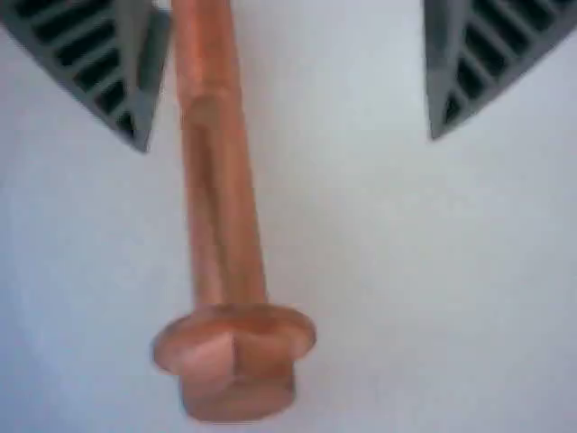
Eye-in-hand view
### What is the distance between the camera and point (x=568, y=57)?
About 12.6 centimeters.

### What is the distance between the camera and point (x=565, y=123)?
About 13.5 centimeters.

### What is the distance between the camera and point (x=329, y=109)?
About 13.8 centimeters.

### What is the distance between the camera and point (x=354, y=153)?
About 14.4 centimeters.

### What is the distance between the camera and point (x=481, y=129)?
About 13.7 centimeters.

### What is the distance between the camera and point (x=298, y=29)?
About 12.9 centimeters.

